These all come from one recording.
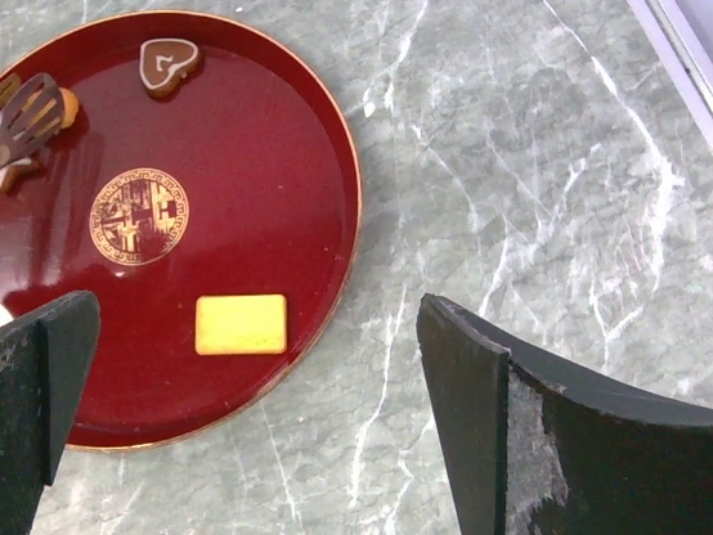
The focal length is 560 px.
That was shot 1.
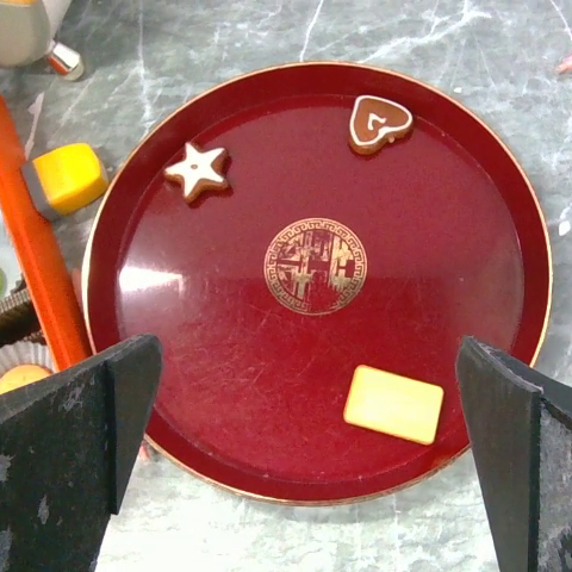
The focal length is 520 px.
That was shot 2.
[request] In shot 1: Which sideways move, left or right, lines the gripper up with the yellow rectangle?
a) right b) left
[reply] b
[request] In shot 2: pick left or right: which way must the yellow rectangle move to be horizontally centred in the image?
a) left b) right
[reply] a
